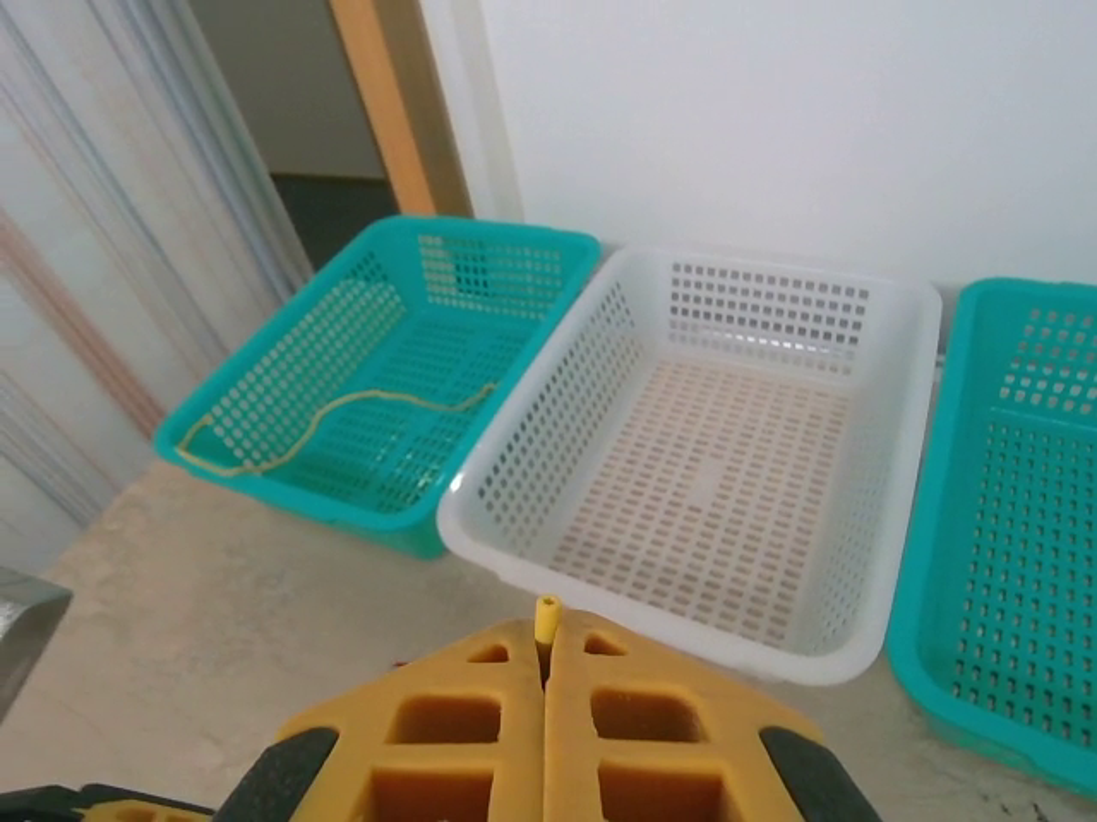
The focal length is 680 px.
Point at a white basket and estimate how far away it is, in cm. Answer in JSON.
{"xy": [695, 470], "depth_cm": 54.4}
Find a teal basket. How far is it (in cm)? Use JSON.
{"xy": [432, 309], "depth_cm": 75.2}
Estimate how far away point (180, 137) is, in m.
0.703
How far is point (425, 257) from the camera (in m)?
0.725
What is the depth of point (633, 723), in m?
0.074
